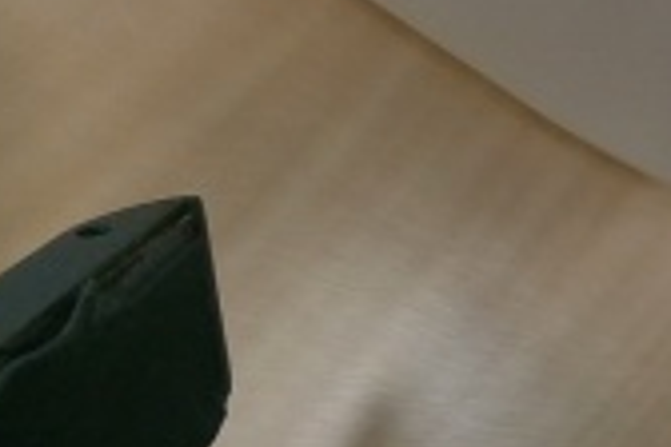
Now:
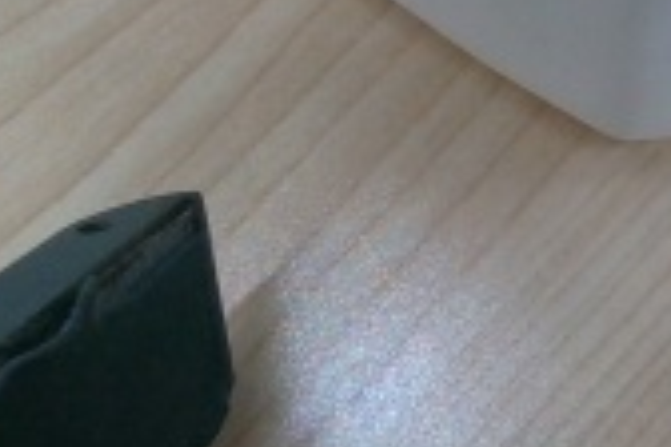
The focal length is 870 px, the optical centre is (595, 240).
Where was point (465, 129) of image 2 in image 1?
[542, 175]
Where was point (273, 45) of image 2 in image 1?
[384, 110]
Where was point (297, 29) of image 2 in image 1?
[402, 97]
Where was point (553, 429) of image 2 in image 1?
[624, 410]
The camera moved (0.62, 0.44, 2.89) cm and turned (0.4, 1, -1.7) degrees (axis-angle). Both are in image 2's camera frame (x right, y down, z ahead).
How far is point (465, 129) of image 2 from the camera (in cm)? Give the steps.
Match in image 1: (542, 175)
Lens distortion: small
With the camera's turn undone = (542, 175) rotated by (-0.4, -1, 1.7) degrees = (529, 179)
Shift in x = 529 − 465 = 64 px
Pixels from centre = 529 − 595 = -66 px
Depth = (focal length × move right − pixels from centre × move ahead) ÷ shift = (870 × 0.62 − (-66) × 2.89) ÷ 64 = (539.4 − (-190.74)) ÷ 64 = 730.14 ÷ 64 = 11.4 cm
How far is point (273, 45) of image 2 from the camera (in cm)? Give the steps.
Match in image 1: (384, 110)
Lens distortion: small
With the camera's turn undone = (384, 110) rotated by (-0.4, -1, 1.7) degrees = (372, 109)
Shift in x = 372 − 273 = 99 px
Pixels from centre = 372 − 595 = -223 px
Depth = (focal length × move right − pixels from centre × move ahead) ÷ shift = (870 × 0.62 − (-223) × 2.89) ÷ 99 = (539.4 − (-644.47)) ÷ 99 = 1183.87 ÷ 99 = 12.0 cm
